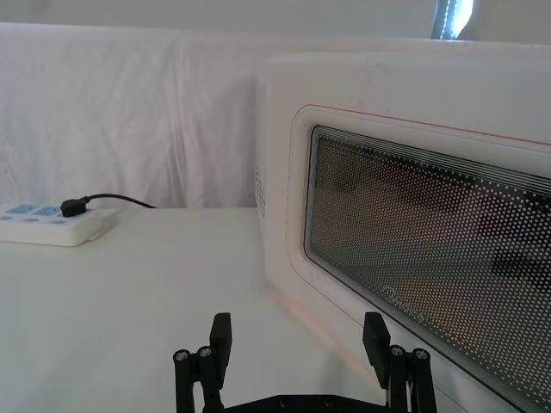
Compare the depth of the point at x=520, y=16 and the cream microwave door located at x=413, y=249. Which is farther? the point at x=520, y=16
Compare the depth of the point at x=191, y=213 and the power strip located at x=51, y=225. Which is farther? the point at x=191, y=213
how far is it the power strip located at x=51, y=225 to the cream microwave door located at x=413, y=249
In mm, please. Roughly 473mm in a straight line.
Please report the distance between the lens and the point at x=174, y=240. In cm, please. Roughly 50.5cm.
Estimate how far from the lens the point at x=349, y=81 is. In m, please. About 0.238m.
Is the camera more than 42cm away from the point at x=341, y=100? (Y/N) N
